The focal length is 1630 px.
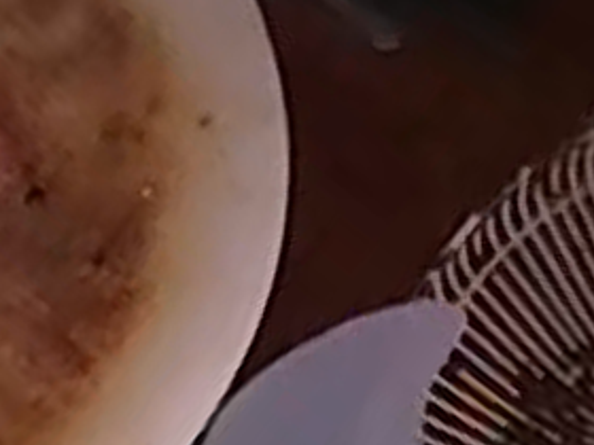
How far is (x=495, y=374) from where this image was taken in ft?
2.49

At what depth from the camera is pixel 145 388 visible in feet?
2.12

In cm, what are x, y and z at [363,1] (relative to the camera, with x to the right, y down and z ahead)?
(3.3, -11.1, 82.6)

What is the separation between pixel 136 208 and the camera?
0.68 m

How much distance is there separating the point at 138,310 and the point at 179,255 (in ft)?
0.10

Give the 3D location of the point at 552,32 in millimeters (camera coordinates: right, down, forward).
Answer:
(128, -96, 846)

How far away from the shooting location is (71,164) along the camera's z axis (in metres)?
0.68

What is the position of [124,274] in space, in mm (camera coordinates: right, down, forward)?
(-71, 21, 665)

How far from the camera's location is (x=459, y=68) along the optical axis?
2.701 feet

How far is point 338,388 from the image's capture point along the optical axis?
2.238ft

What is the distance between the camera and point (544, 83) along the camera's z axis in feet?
2.74

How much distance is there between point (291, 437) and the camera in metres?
0.69

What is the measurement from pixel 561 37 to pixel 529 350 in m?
0.17

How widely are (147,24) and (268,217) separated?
0.336ft

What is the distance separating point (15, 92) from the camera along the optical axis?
68.3 cm

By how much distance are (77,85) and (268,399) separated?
15.6 centimetres
